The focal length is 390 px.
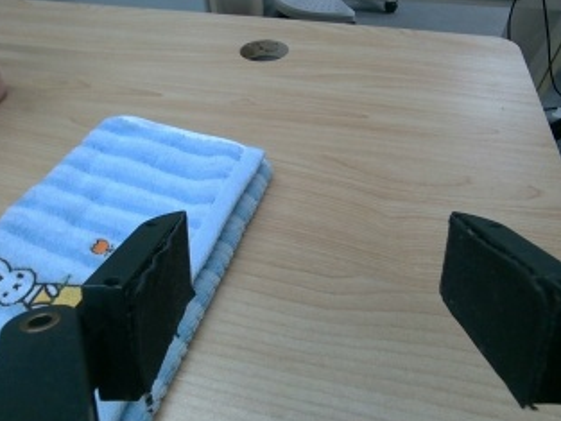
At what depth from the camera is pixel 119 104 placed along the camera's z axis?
1.070ft

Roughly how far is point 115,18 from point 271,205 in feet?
1.199

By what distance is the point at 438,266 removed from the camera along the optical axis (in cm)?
20.6

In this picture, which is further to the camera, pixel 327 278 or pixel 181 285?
pixel 327 278

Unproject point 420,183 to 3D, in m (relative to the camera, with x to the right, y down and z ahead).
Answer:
(0.090, -0.017, 0.250)

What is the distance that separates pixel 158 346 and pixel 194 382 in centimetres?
10.3

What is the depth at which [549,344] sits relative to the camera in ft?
0.210

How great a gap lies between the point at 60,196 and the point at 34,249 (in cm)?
3.6

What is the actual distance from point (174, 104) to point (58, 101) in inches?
4.09

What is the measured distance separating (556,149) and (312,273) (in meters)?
0.205

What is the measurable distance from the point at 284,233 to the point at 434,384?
0.106 metres

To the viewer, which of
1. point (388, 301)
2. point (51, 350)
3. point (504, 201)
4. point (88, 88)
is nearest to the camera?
point (51, 350)

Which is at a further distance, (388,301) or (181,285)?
(388,301)

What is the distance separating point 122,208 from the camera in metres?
0.214

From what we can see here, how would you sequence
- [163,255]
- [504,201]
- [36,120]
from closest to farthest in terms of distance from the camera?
[163,255], [504,201], [36,120]

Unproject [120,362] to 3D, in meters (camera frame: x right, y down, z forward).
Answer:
(-0.028, 0.027, 0.068)

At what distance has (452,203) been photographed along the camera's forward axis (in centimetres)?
23.7

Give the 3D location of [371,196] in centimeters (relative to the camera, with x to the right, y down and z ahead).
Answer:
(5.7, -0.9, 24.3)

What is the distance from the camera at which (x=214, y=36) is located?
41.7 centimetres

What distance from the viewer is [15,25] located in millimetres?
451

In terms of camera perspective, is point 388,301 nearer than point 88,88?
Yes

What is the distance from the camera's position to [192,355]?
6.89 inches

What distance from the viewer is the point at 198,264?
0.608 ft
